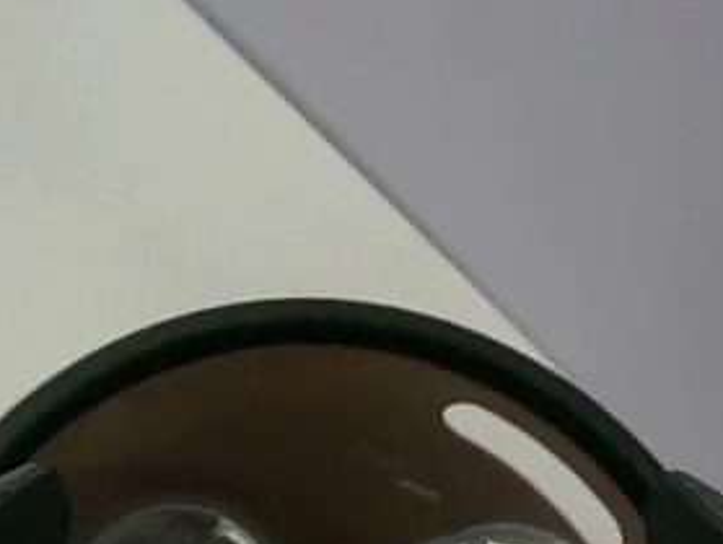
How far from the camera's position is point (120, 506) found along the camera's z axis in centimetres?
26.0

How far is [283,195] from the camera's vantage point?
23.61 inches

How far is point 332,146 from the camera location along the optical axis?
2.066 ft

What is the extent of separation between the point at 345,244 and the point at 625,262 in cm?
16.6

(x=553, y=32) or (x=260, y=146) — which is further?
(x=260, y=146)

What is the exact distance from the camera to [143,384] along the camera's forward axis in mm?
246

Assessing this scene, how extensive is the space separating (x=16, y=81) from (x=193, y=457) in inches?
15.71

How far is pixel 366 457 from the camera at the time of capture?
29.4 cm

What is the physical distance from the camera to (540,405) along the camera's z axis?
26.0 centimetres

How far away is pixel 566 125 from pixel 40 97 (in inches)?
12.05

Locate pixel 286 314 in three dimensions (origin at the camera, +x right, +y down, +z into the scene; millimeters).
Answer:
(-19, 11, 259)

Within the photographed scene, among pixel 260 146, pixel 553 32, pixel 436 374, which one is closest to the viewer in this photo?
pixel 436 374

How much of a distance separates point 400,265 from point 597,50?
182mm

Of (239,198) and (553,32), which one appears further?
(239,198)

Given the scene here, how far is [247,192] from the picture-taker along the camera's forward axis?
1.953 feet

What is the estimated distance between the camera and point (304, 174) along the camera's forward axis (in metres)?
0.612

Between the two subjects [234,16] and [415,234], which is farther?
[234,16]

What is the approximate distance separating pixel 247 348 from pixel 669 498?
140mm

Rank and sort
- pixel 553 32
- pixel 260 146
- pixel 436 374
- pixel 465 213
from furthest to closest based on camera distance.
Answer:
pixel 260 146, pixel 465 213, pixel 553 32, pixel 436 374

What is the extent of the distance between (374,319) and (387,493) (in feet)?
0.236

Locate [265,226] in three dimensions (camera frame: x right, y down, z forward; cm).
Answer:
(-5.4, -2.5, 58.4)

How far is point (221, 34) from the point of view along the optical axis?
664mm

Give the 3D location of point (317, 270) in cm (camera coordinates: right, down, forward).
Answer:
(-2.4, 0.0, 57.4)
